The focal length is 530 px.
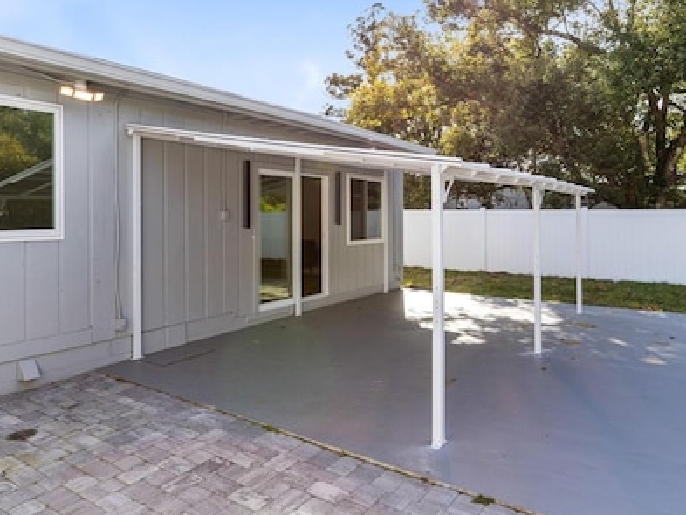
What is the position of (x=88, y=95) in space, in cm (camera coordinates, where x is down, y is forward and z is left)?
(-141, 434, 221)

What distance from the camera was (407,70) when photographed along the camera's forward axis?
12665 mm

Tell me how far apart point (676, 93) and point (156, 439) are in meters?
11.9

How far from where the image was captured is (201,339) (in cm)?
590

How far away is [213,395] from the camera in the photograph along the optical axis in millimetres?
4259

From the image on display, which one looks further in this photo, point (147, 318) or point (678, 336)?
point (678, 336)

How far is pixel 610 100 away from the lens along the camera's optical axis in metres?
9.38

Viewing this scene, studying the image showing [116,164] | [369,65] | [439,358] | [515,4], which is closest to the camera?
[439,358]

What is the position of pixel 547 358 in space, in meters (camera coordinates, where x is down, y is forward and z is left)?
(1.00, 5.53, -2.02)

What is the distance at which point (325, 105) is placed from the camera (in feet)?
61.0

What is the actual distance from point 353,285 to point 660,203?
7.05 meters

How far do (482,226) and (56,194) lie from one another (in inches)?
375

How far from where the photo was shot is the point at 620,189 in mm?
11979

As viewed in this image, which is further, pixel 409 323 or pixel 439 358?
pixel 409 323

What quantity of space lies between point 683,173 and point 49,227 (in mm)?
12589

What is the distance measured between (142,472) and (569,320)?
20.0 feet

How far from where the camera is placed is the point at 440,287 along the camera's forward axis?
133 inches

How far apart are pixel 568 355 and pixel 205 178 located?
4293 mm

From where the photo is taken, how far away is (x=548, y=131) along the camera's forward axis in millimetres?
11390

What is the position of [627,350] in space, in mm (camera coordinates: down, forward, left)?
(971, 5940, -3003)

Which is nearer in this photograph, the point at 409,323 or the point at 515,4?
the point at 409,323

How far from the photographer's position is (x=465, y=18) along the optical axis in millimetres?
11681

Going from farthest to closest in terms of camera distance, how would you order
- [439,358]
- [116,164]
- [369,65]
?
[369,65], [116,164], [439,358]
